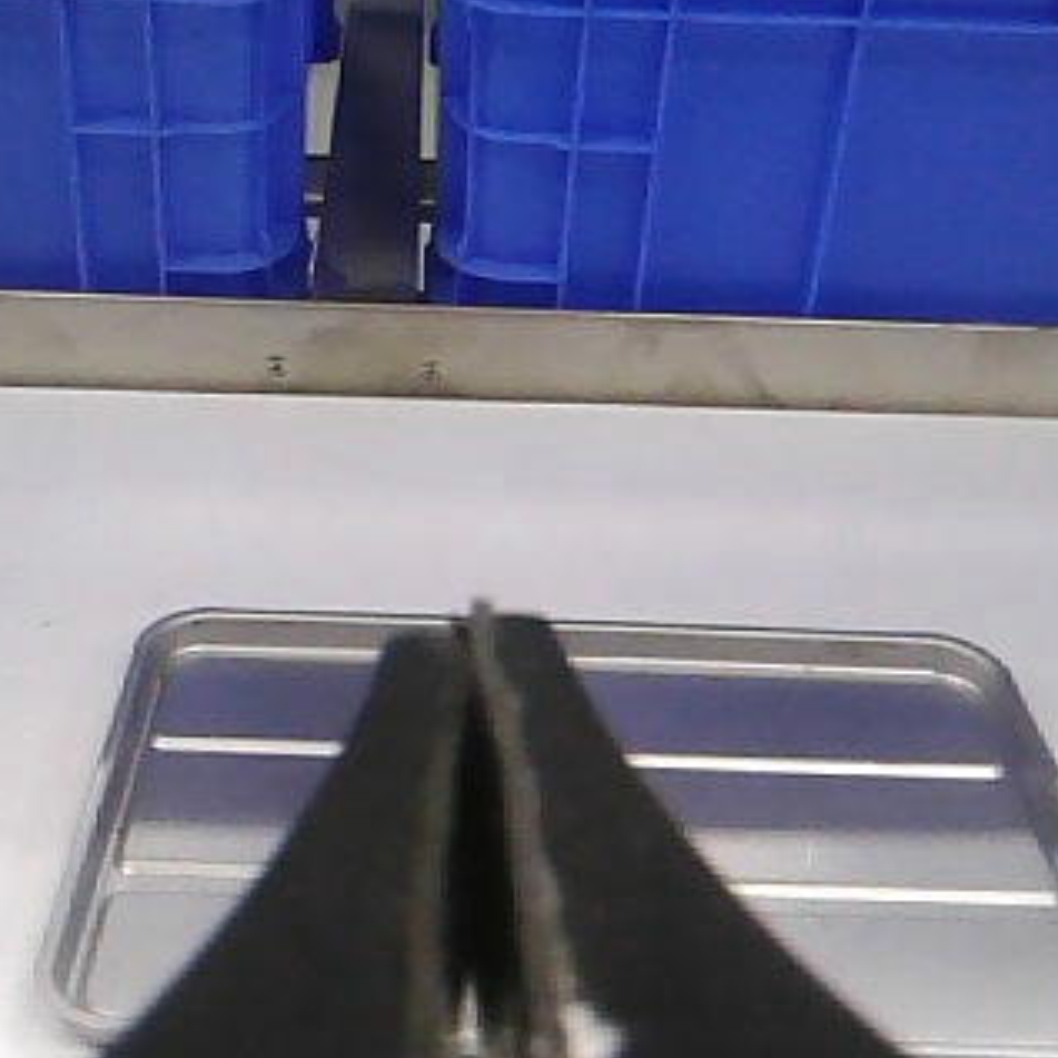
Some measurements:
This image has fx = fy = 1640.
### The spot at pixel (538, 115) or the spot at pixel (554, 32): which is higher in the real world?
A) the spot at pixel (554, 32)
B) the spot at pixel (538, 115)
A)

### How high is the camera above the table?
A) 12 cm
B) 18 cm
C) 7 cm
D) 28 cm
D)

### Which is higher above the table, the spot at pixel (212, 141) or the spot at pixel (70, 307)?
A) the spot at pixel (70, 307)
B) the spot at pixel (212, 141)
B)

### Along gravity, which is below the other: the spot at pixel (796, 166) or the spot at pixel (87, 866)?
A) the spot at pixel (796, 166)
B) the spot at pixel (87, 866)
B)

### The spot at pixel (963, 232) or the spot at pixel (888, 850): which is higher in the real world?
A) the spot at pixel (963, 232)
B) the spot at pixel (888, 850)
A)

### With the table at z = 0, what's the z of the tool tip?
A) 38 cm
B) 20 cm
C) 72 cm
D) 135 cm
B)

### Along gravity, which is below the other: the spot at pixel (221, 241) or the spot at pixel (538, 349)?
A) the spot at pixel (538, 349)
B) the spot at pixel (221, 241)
A)

